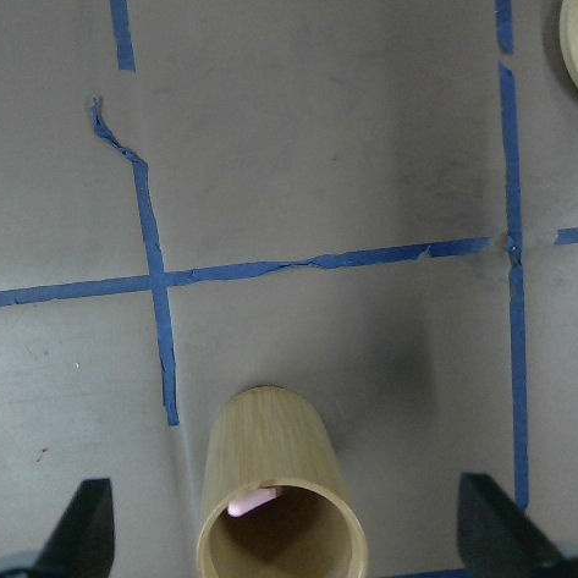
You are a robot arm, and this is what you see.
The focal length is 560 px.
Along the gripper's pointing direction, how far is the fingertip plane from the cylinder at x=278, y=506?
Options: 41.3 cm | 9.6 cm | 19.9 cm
19.9 cm
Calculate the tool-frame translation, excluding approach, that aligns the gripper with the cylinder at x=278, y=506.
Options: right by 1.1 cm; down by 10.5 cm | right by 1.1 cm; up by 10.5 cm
right by 1.1 cm; down by 10.5 cm
